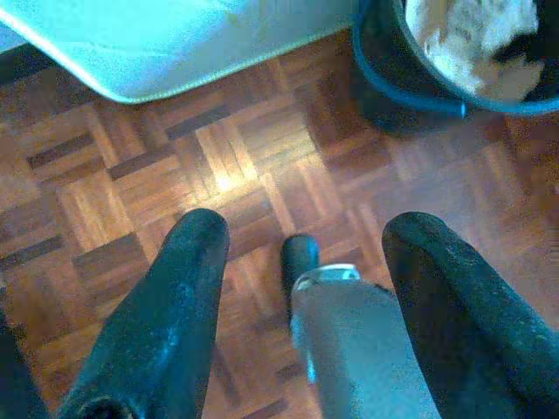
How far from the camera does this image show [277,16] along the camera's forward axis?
505 millimetres

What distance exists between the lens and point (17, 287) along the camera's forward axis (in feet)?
2.06

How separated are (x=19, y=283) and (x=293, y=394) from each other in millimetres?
531

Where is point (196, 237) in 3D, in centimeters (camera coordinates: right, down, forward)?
(-1.9, 0.7, 8.2)

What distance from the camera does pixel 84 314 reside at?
2.056 ft

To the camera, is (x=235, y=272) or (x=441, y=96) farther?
(x=235, y=272)

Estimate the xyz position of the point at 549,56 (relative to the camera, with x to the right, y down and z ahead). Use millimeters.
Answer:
(373, -212, 478)

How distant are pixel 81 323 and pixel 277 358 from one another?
0.36 m

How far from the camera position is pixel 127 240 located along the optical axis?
0.63 metres

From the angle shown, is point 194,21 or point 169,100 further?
point 169,100

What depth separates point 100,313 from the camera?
0.63 meters

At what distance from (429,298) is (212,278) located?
1.91 inches

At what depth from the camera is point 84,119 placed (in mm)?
635

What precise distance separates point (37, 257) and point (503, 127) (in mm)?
901

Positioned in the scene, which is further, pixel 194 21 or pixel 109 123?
pixel 109 123

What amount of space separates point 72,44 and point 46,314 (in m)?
0.48

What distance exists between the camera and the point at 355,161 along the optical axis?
651 millimetres

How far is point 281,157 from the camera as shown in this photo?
64.7cm

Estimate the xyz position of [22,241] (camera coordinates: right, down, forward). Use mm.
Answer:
(-464, 57, 631)

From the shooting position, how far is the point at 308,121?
0.65 meters

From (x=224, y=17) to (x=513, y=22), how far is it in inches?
15.92
